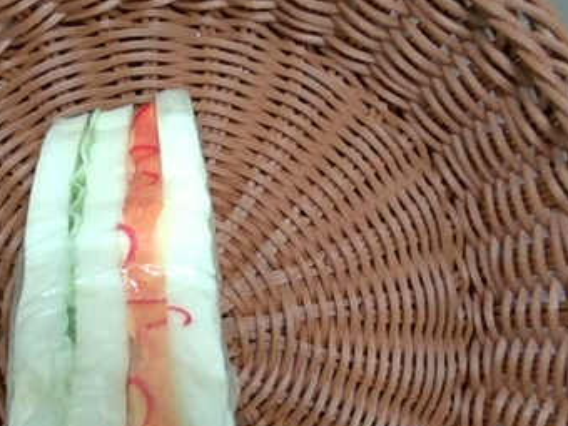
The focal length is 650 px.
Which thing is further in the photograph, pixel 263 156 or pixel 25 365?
pixel 263 156

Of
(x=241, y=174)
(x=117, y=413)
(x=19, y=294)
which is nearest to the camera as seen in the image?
(x=117, y=413)

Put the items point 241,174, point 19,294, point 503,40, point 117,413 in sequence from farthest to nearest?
point 241,174 > point 503,40 > point 19,294 > point 117,413

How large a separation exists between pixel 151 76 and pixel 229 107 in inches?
1.15

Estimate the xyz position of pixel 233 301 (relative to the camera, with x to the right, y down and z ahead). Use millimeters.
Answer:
(-18, 31, 227)

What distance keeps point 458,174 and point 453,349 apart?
6.3 cm

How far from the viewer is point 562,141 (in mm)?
208

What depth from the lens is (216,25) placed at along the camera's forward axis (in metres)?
0.231

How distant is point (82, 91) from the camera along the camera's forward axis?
22.2 cm

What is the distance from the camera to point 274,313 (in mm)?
230

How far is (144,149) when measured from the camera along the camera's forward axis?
0.577 ft

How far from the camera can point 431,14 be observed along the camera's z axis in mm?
209

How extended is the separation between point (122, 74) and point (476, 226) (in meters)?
0.134

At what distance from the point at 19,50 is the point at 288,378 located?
14.6 cm

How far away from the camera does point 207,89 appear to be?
0.753ft

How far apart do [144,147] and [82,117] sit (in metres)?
0.031

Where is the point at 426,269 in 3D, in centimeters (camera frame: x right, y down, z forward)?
(5.1, 2.1, 24.0)

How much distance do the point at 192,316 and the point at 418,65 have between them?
0.123m

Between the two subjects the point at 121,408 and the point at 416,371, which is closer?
the point at 121,408

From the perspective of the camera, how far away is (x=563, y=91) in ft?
0.666

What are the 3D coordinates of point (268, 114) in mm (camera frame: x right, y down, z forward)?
(-6, -34, 232)

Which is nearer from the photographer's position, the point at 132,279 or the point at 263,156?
the point at 132,279

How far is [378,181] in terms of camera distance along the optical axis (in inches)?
9.31
